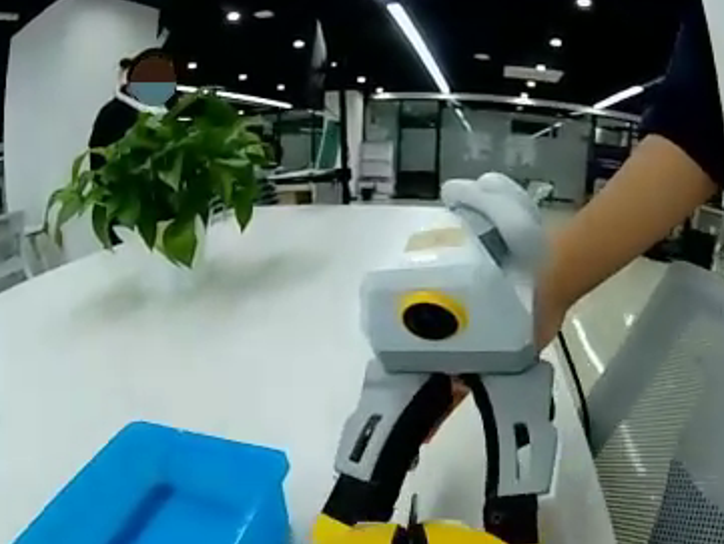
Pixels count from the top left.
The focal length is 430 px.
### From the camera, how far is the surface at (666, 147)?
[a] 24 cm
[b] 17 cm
a

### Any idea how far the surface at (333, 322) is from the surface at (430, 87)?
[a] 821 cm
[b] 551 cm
b

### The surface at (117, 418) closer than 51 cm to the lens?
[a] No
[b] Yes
b

